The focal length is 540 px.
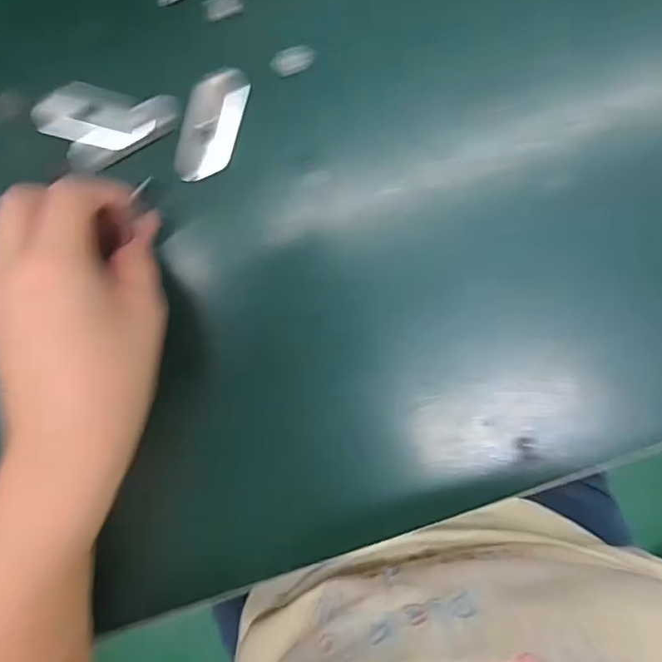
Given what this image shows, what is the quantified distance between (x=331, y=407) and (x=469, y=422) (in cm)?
13.2

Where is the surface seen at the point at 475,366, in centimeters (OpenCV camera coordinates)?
(13.5, 3.3, 52.8)

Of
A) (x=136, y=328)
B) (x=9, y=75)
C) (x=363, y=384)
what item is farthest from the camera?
(x=363, y=384)

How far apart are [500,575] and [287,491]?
277 mm

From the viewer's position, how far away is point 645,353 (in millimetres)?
452

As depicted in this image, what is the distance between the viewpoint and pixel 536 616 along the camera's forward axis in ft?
0.823

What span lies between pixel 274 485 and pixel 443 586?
0.266 meters

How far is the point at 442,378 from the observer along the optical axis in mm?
536

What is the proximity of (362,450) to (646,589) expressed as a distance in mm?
312

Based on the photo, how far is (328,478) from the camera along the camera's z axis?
536 millimetres

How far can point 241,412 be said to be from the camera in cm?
51.8

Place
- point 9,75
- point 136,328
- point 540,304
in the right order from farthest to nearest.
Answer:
point 540,304 > point 9,75 > point 136,328

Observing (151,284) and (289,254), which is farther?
(289,254)

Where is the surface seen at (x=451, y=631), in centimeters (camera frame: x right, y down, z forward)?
(5.3, 13.5, 25.5)

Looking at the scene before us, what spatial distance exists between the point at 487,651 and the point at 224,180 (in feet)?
1.167

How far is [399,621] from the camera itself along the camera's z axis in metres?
0.262

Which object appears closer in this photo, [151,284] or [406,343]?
[151,284]

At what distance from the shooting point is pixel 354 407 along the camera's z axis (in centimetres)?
54.4

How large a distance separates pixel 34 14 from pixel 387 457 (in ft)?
1.483

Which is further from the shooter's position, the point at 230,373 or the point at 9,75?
the point at 230,373

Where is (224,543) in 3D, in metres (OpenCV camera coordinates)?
(-0.098, 0.193, 0.495)

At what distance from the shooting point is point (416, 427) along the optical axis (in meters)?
0.545

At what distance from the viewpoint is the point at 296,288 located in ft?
1.686
